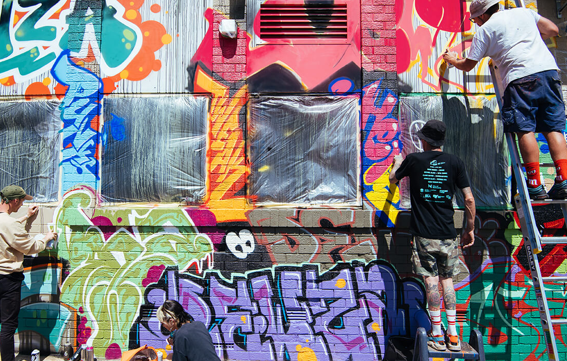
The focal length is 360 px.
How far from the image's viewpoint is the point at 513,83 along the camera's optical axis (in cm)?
356

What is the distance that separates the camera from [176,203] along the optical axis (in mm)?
4421

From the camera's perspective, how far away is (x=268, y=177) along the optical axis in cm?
442

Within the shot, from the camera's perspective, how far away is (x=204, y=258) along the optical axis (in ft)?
13.7

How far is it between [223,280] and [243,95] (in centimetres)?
224

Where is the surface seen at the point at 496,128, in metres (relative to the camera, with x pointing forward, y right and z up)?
(4.50, 2.61, 0.63)

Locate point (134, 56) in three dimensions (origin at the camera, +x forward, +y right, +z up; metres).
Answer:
(4.58, -1.89, 1.57)

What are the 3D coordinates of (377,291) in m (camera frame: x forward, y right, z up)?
(4.09, 1.07, -1.26)

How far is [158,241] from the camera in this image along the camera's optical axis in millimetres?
4228

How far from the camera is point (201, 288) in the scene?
415 centimetres

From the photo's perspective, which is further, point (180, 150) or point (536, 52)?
point (180, 150)

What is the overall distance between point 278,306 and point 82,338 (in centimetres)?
239

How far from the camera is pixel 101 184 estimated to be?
4.48m

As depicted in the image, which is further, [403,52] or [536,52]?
[403,52]

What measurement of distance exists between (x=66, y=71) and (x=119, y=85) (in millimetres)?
735

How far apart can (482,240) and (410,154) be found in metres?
1.50

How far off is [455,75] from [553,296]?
2.86 m

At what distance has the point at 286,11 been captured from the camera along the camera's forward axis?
4528mm

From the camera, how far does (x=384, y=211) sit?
421cm

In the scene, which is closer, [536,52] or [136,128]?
[536,52]

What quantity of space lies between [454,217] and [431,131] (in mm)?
1152
